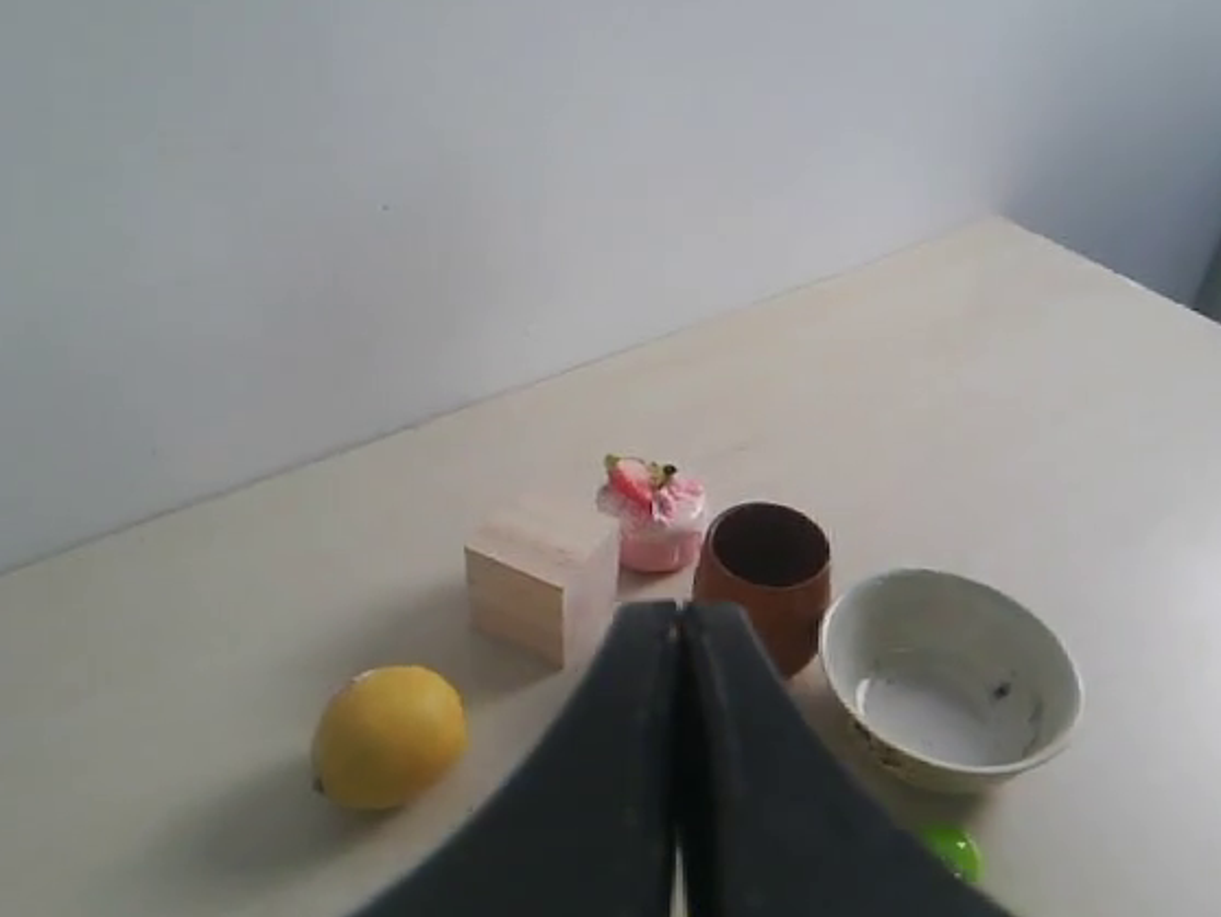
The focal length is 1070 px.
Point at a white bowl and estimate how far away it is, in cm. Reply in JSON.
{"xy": [957, 683], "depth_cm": 57.9}
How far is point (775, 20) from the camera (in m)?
0.755
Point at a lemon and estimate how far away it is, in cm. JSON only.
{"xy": [392, 729], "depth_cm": 48.0}
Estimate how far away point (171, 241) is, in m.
0.574
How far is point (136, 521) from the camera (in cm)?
64.8
